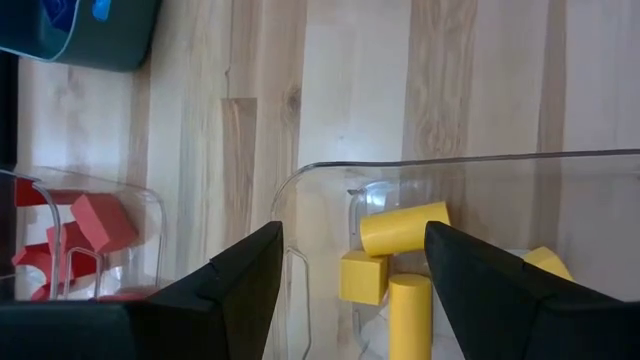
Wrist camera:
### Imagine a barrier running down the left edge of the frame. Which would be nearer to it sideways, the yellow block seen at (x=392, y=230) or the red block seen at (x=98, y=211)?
the red block

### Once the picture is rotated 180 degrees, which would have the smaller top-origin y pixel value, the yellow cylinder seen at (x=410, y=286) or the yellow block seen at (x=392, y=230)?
the yellow cylinder

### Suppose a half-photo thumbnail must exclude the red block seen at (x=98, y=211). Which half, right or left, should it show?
right

